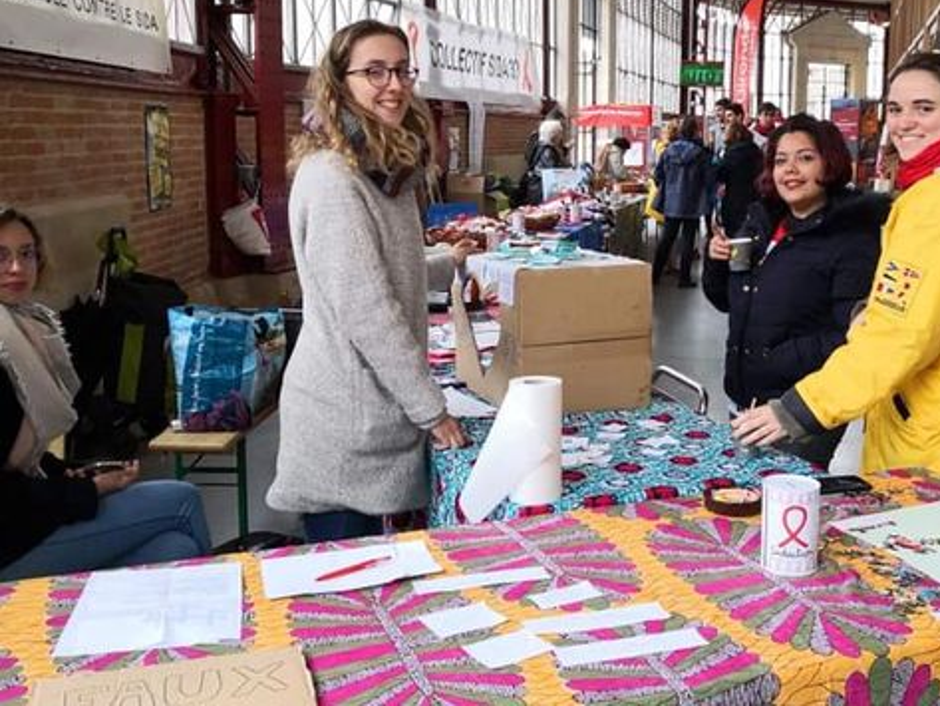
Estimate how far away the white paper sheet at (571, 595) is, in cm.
145.5
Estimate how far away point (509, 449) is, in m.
1.975
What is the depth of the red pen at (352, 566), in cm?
153.8
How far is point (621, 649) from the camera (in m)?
1.310
